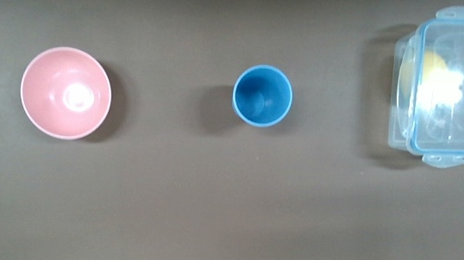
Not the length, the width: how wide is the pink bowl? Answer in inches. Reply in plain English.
For the pink bowl, the width is 5.3 inches.
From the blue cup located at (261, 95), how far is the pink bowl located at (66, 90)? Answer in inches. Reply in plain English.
The distance separating the blue cup located at (261, 95) and the pink bowl located at (66, 90) is roughly 12.6 inches.
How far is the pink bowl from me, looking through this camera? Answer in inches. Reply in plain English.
The pink bowl is at a depth of 21.3 inches.
